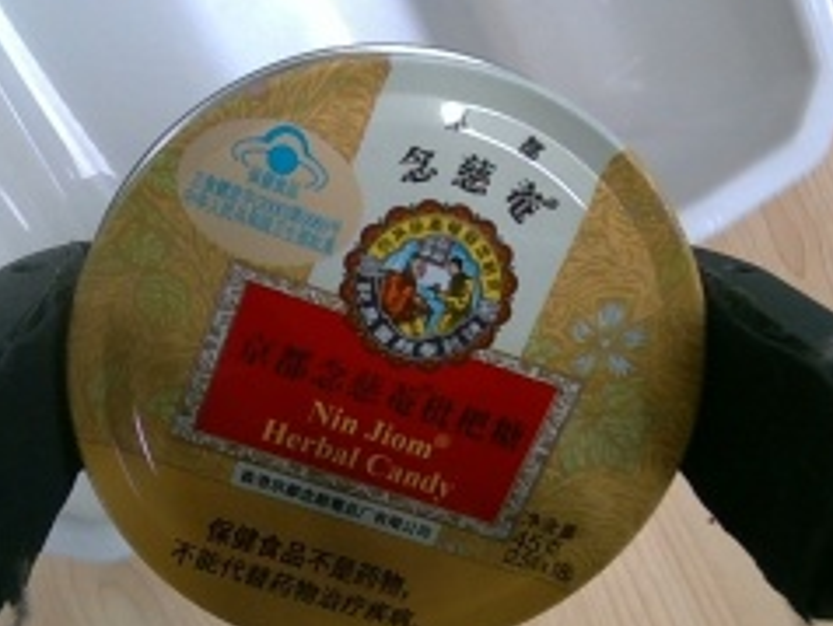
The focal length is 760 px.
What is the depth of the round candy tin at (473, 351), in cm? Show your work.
Actual size ≈ 6.8 cm
Edge pixels: (71, 351), (701, 351)
Size in pixels = 701 − 71 = 630 px
Depth = focal length × actual size ÷ size in pixels = 760 × 6.8 ÷ 630 = 8.2 cm
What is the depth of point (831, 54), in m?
0.147
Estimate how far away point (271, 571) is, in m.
0.085
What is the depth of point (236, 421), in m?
0.081
